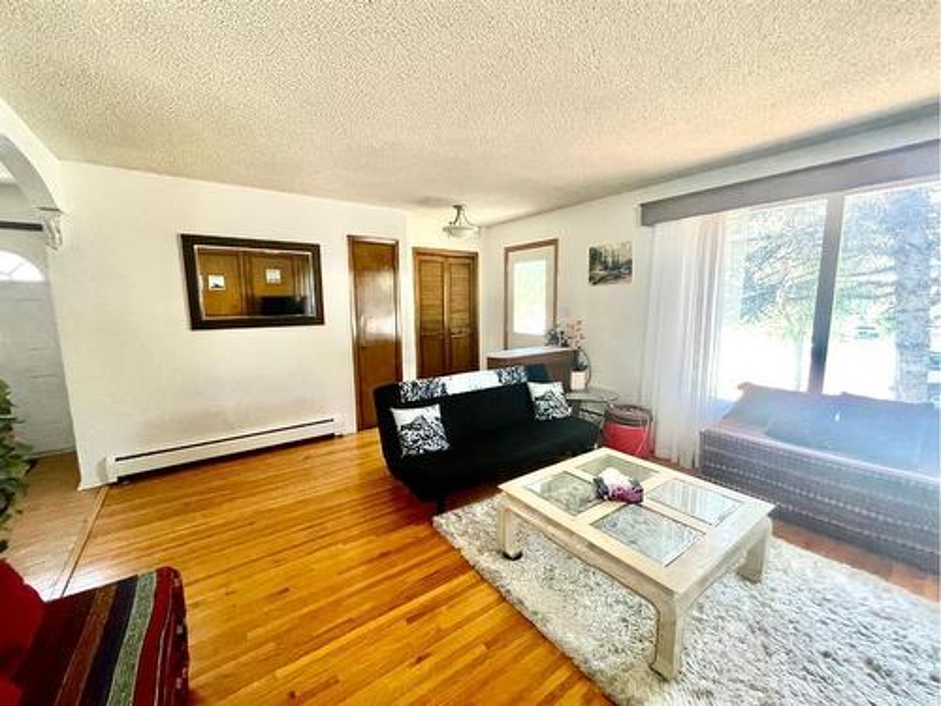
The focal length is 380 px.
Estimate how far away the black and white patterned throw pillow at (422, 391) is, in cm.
283.0
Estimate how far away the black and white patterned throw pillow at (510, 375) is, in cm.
328.3
